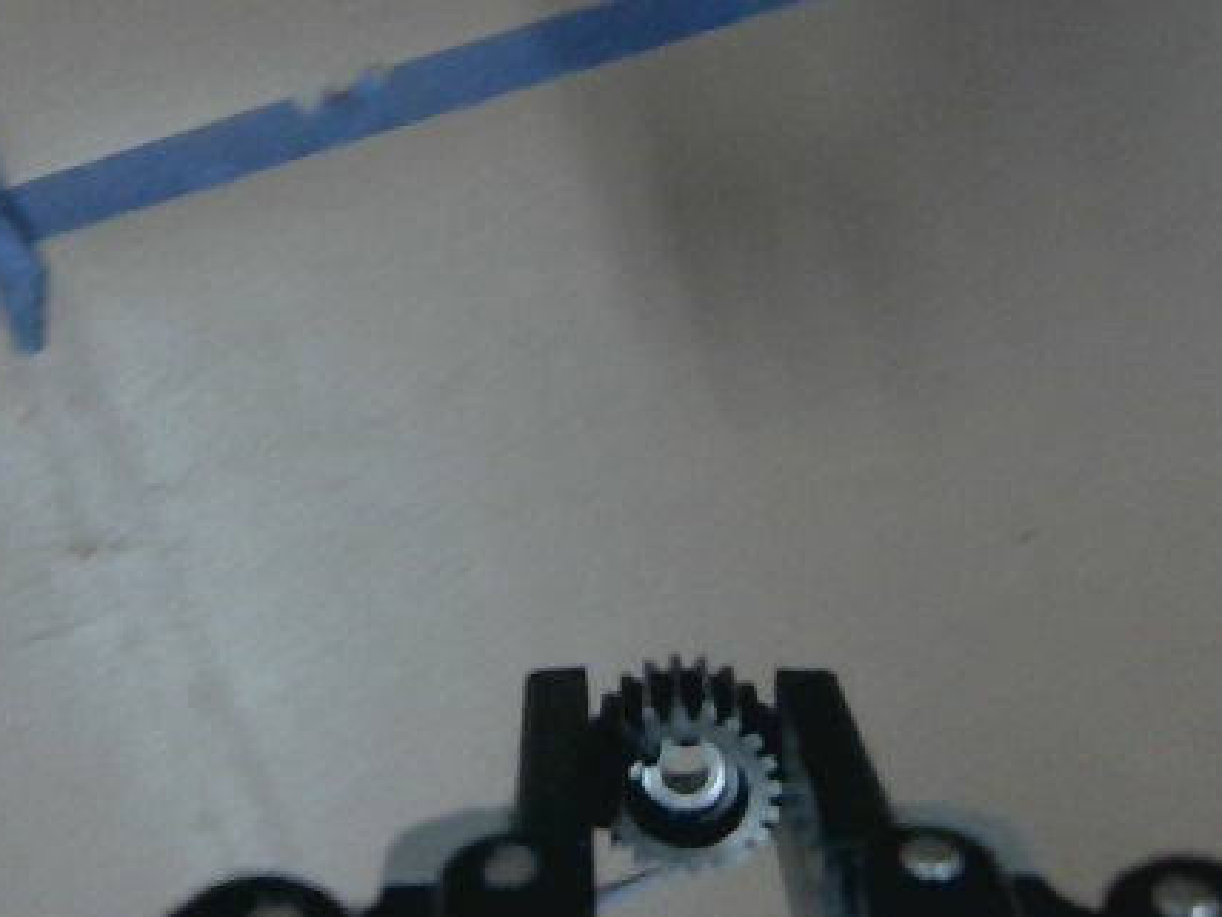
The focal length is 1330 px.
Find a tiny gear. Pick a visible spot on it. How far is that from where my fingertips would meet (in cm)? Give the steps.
Where the fingertips would meet: at (680, 752), depth ~ 16.0 cm
Tiny gear: at (700, 795), depth ~ 13.8 cm
Forward = object depth - fingertip depth = 13.8 - 16.0 = -2.2 cm
Right of the fingertips ~ 0.1 cm
Down from the fingertips ~ -0.3 cm
Distance = sqrt(forward**2 + right**2 + down**2) = sqrt((-2.2)**2 + 0.1**2 + (-0.3)**2) = 2.2 cm
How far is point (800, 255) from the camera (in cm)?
23.3
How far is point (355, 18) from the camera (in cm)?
22.2
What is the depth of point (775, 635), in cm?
24.6
